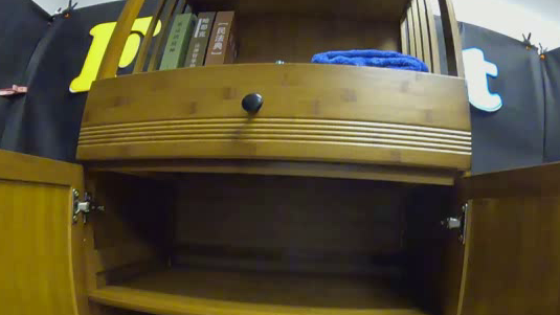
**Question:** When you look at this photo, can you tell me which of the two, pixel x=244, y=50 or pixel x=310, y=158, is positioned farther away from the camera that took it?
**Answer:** Pixel x=244, y=50 sits farther back.

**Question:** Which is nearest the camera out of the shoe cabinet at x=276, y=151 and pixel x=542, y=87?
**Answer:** Should be the shoe cabinet at x=276, y=151.

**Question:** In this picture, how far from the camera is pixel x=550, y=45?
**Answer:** I'd say 106.4 cm.

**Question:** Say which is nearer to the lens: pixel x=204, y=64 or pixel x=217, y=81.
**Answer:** That would be pixel x=217, y=81.

